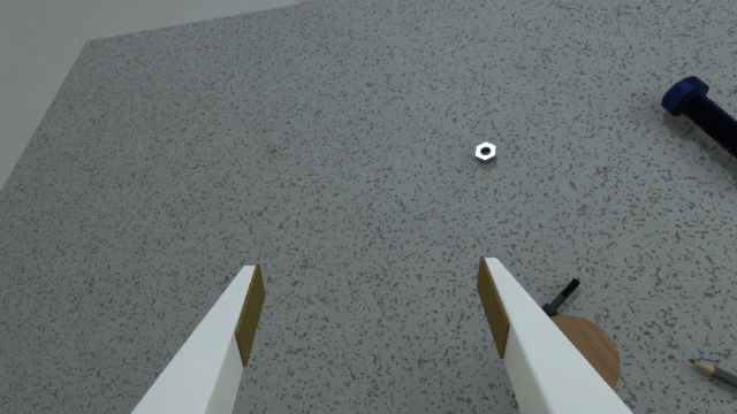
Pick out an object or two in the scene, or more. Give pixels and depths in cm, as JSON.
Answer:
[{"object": "nut", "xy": [483, 150], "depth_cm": 40.5}, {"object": "bolt", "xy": [560, 298], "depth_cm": 32.4}]

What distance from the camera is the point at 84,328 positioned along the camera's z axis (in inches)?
17.78

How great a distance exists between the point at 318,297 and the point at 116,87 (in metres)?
0.472

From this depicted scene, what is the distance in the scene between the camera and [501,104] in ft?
1.401

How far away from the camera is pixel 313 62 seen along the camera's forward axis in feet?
1.758

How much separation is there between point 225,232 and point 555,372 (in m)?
0.382

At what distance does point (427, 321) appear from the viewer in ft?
1.155

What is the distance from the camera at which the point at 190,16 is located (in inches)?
91.50

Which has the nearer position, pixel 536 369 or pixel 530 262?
pixel 536 369

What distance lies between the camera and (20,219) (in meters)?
0.564

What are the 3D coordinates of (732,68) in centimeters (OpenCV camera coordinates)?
(30.6, -11.7, 37.4)

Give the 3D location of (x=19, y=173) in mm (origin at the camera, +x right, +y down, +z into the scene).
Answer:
(-480, -47, 611)

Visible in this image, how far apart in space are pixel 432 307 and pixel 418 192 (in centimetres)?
10.8

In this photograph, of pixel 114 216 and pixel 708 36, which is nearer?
pixel 708 36

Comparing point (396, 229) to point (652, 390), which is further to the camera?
point (396, 229)

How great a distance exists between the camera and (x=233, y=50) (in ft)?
1.955

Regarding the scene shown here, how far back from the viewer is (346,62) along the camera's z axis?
51.9 centimetres

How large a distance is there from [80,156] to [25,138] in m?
2.164
